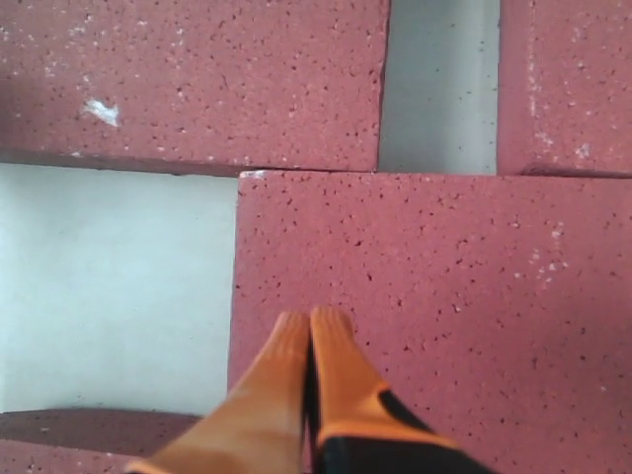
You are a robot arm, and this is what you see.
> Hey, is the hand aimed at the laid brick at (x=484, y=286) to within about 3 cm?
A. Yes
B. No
B
